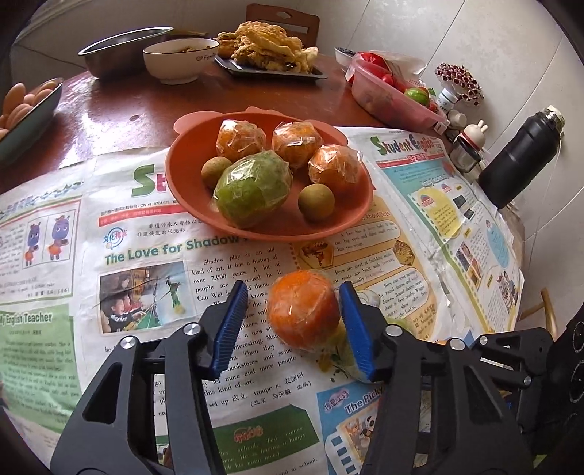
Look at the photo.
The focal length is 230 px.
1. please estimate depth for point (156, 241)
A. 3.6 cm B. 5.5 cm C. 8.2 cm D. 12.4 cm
D. 12.4 cm
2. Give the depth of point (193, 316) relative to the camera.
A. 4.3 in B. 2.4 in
A. 4.3 in
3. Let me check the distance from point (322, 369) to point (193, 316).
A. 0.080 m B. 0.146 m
A. 0.080 m
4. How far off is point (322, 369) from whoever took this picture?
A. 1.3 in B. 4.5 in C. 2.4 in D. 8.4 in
B. 4.5 in
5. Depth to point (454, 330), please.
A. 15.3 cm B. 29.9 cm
A. 15.3 cm
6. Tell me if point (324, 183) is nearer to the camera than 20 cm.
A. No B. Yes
B. Yes
